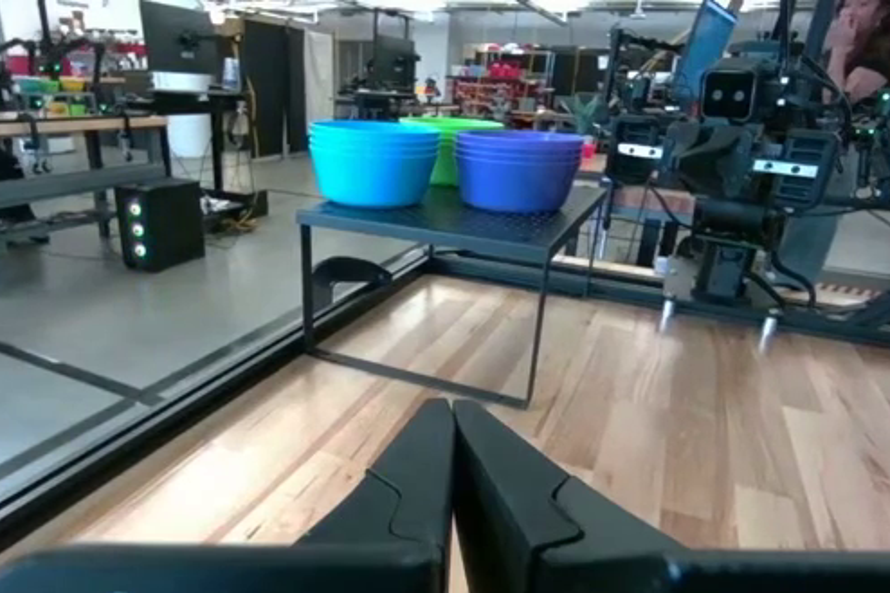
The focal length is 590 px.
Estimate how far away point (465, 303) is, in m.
0.70
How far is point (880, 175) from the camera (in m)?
1.47
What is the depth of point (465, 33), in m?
4.05
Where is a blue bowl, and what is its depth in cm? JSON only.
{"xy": [375, 181], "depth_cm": 50.9}
